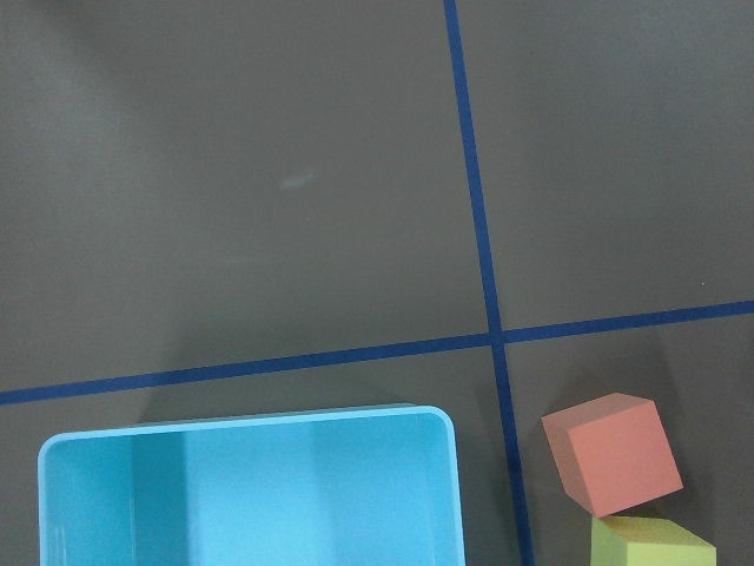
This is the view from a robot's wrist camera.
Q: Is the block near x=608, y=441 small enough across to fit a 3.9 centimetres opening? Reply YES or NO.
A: NO
